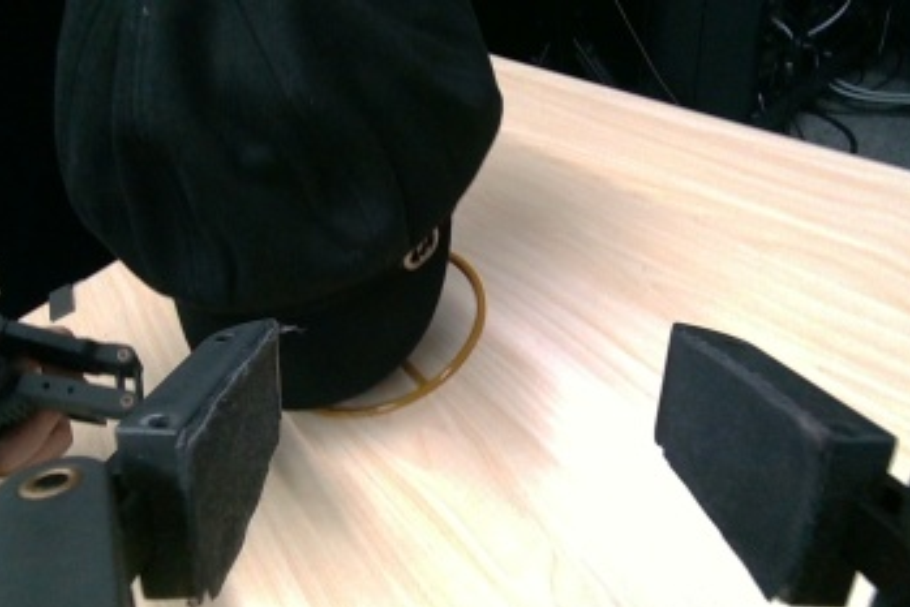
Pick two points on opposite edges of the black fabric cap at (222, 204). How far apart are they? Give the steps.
Actual size ≈ 17.4 cm
Edge pixels: (74, 204), (455, 204)
Apparent size = 455 - 74 = 381 px
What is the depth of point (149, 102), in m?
0.21
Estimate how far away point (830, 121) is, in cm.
144.5
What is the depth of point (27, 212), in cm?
101.8
